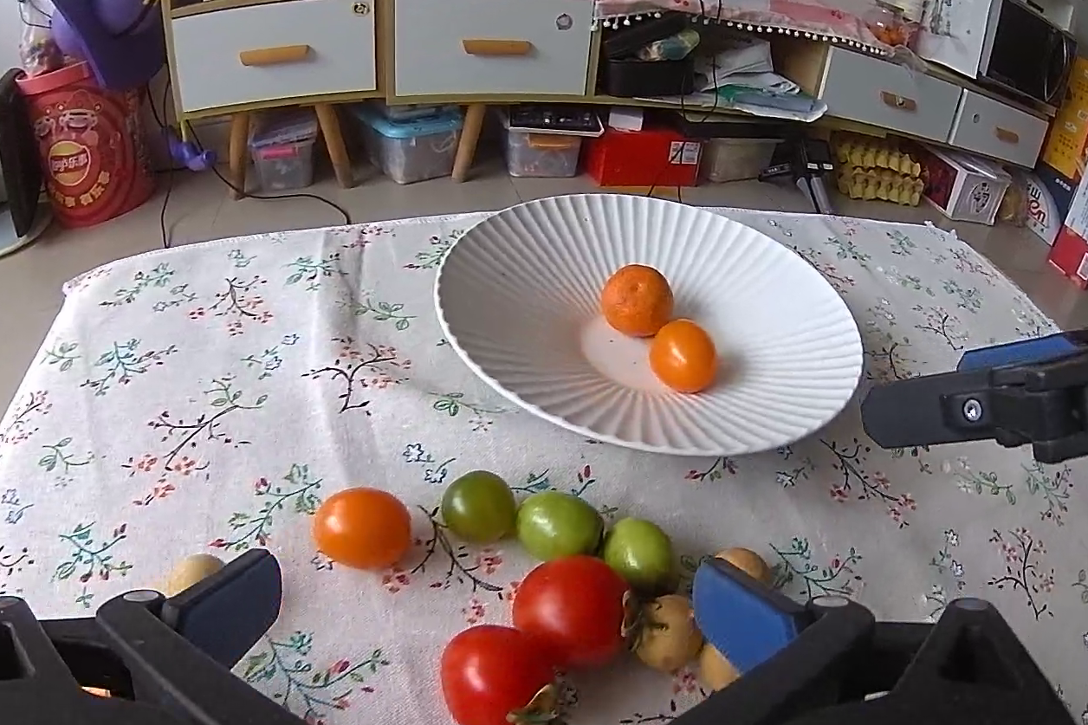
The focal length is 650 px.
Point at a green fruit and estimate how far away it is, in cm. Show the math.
Location: (475, 508)
Edges: (441, 507), (515, 507)
Size in the image = 515 - 441 = 74 px
Real size ≈ 2.8 cm
Depth = focal length × real size / size in the image = 650 × 2.8 / 74 = 24.6 cm
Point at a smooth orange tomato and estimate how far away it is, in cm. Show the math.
Location: (359, 523)
Edges: (313, 528), (411, 528)
Size in the image = 411 - 313 = 98 px
Real size ≈ 3.6 cm
Depth = focal length × real size / size in the image = 650 × 3.6 / 98 = 23.9 cm
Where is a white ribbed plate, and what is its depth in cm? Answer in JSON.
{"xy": [518, 285], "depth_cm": 32.9}
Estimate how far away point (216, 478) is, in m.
0.262
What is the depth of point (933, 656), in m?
0.067
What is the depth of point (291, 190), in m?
1.185
